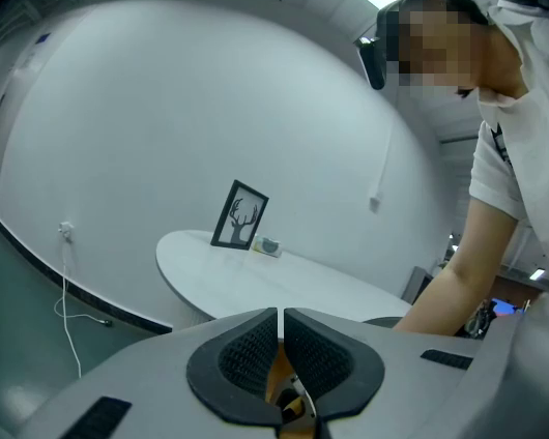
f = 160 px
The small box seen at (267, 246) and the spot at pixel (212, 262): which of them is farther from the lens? the small box seen at (267, 246)
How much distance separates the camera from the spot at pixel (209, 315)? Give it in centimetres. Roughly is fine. 17 cm
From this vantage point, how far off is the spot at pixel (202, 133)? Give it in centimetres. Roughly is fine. 68 cm
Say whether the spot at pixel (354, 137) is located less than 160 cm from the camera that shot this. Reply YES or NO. YES
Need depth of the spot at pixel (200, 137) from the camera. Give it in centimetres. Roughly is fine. 68 cm
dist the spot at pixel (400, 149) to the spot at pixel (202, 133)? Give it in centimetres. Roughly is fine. 146 cm
